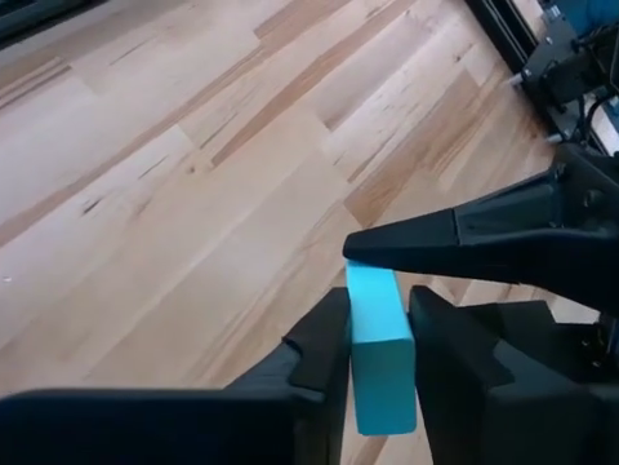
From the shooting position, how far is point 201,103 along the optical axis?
1.106 feet

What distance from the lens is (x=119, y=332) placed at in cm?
27.8

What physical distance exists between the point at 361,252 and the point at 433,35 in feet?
1.503

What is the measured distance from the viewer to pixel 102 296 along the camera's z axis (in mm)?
278

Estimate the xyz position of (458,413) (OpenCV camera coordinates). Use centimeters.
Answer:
(2.7, 3.3, 7.4)

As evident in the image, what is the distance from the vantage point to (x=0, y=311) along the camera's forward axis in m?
0.253

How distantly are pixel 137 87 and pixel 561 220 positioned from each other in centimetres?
29.8

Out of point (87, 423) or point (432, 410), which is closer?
point (87, 423)

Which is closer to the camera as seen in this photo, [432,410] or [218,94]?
[432,410]

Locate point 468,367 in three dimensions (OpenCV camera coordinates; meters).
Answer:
(0.027, 0.023, 0.068)

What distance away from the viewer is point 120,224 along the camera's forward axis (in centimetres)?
29.2

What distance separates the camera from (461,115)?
48.6cm

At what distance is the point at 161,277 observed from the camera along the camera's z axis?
29.7 centimetres

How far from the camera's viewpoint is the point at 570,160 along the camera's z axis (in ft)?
0.418

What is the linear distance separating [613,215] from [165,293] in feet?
0.875

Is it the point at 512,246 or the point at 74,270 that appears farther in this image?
the point at 74,270

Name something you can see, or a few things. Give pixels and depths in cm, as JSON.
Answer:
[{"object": "teal block", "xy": [379, 339], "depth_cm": 9.1}]

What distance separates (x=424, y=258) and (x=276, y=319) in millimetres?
225
